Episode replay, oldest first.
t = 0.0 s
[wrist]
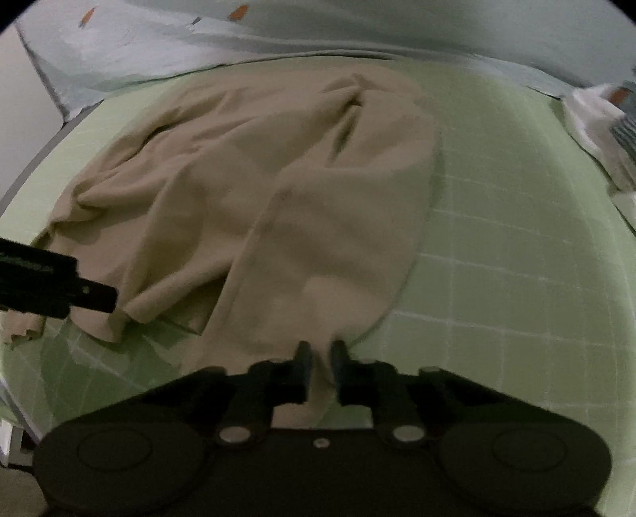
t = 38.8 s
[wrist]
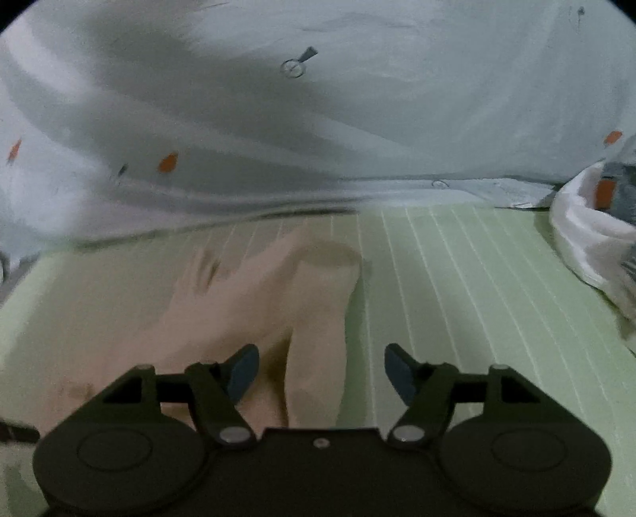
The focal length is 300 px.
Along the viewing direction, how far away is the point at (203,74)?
around 12.1 inches
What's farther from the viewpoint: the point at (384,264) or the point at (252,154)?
the point at (252,154)
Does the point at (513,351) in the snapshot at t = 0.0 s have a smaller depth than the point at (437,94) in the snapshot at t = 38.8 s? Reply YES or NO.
YES
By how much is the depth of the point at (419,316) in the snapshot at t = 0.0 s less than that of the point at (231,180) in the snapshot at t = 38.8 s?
10.2 inches
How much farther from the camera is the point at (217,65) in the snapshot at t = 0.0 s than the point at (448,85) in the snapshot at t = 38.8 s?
6.5 inches
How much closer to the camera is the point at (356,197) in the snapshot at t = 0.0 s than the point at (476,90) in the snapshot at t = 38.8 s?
5.7 inches
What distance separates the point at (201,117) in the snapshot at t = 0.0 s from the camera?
around 13.6 inches
